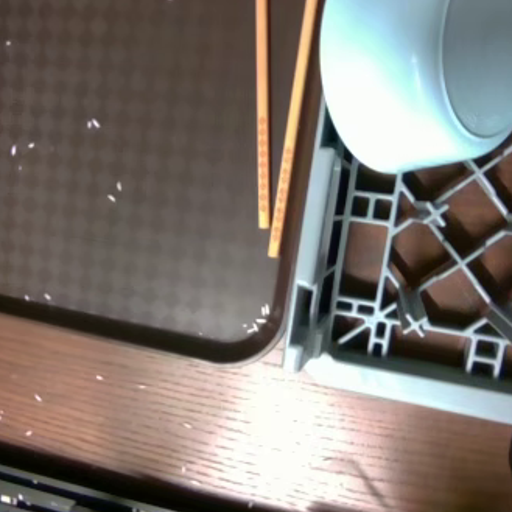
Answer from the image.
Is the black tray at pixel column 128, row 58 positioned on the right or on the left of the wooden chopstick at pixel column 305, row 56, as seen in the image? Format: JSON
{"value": "left"}
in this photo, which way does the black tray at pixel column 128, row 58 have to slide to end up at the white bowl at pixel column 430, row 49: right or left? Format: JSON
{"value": "right"}
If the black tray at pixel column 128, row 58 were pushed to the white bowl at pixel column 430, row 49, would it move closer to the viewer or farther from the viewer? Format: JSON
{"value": "closer"}
